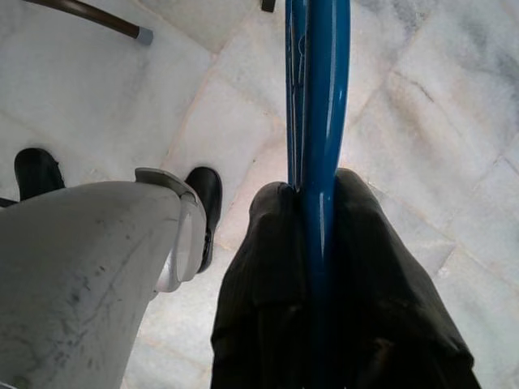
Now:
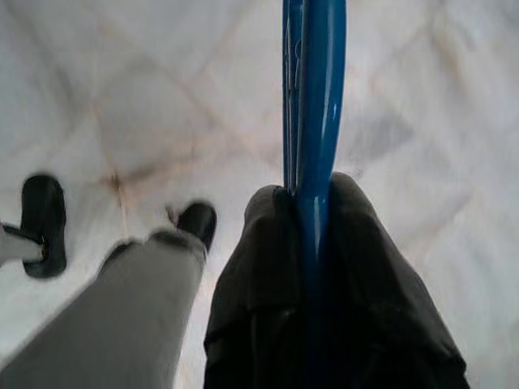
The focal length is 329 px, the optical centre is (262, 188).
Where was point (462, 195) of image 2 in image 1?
[444, 250]
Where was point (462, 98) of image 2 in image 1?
[429, 152]
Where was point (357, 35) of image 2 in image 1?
hidden
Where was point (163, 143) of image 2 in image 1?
hidden
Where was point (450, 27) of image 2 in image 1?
[405, 83]
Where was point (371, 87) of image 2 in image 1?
hidden
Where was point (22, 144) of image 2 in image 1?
out of view
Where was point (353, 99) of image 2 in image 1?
hidden
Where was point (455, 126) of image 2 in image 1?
[426, 182]
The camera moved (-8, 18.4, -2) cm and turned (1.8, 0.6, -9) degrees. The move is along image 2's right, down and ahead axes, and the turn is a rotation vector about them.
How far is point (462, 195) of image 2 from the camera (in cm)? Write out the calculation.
Same point in image 1: (444, 250)
Lens distortion: small
With the camera's turn undone = (444, 250) rotated by (-1.8, -0.6, 9) degrees = (428, 288)
Disparity in y = 288 − 195 = 93 px
Pixels from centre = 288 − 188 = 100 px
Depth = (focal length × move down − pixels from centre × move ahead) / disparity = (329 × 18.4 − 100 × (-2)) / 93 = (6053.6 − (-200)) / 93 = 6253.6 / 93 = 67.2 cm
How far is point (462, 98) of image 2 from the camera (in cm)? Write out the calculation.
Same point in image 1: (429, 152)
Lens distortion: small
With the camera's turn undone = (429, 152) rotated by (-1.8, -0.6, 9) degrees = (427, 189)
Disparity in y = 189 − 98 = 91 px
Pixels from centre = 189 − 188 = 1 px
Depth = (focal length × move down − pixels from centre × move ahead) / disparity = (329 × 18.4 − 1 × (-2)) / 91 = (6053.6 − (-2)) / 91 = 6055.6 / 91 = 66.5 cm
